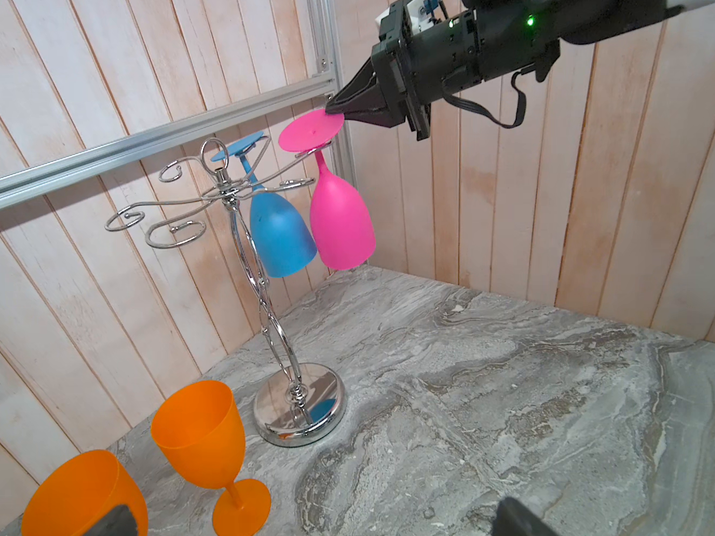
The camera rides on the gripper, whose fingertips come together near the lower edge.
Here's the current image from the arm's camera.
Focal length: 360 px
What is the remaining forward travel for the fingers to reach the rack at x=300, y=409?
35.5 centimeters
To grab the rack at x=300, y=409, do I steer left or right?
left
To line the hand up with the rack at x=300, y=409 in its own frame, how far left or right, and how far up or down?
left by 1.5 centimeters and down by 26.8 centimeters
